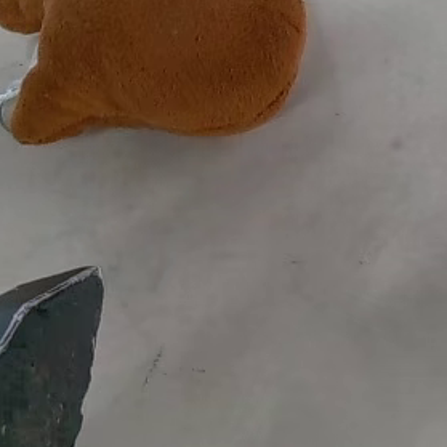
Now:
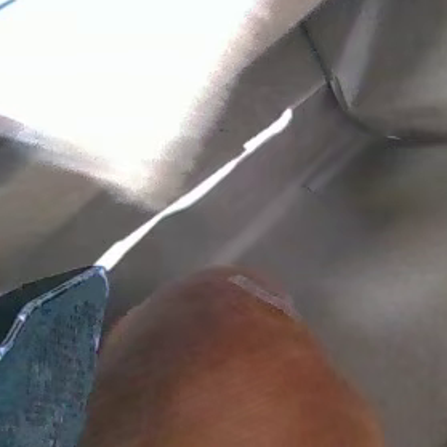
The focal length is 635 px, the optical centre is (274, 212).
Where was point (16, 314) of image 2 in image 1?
on the gripper
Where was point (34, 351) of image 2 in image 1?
on the gripper
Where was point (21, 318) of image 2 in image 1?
on the gripper
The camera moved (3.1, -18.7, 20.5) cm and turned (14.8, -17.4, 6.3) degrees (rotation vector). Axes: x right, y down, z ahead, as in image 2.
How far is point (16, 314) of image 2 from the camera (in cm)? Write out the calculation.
In image 1: it moves with the camera, so can't triangulate
Estimated depth ≈ 7.7 cm
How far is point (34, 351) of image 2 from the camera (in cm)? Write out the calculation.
In image 1: it moves with the camera, so can't triangulate
Estimated depth ≈ 7.8 cm
